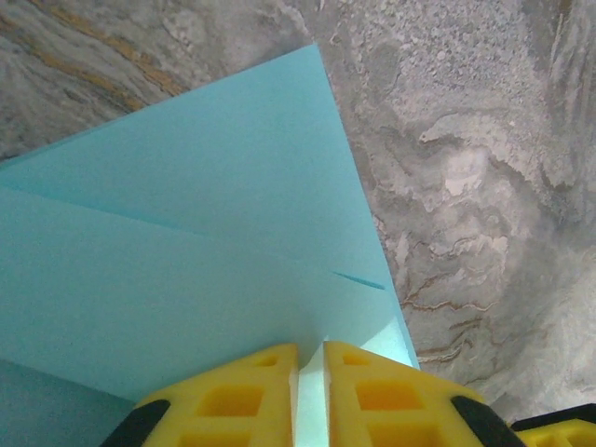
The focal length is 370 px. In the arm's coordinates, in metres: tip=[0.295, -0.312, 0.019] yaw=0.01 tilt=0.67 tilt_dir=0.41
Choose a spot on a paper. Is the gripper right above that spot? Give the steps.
Paper: at (196, 233)
Spot straight below the gripper: (302, 357)
Offset right in the image ~ -0.026 m
Offset up in the image ~ 0.037 m
Image right, in the arm's axes = (cos(yaw), sin(yaw)) = (cos(0.01), sin(0.01)) = (1.000, 0.010)
Image up, in the arm's axes = (-sin(yaw), cos(yaw)) = (-0.010, 1.000)
Move = offset right * image right + offset up * image up = -0.026 * (1.000, 0.010) + 0.037 * (-0.010, 1.000) = (-0.026, 0.037) m
Target = tip + move = (0.295, -0.312) + (-0.026, 0.037) = (0.269, -0.275) m
Distance to move = sqrt((-0.026)**2 + 0.037**2) = 0.045 m
Lined up (within 0.02 m)? 0.045 >= 0.02, so no
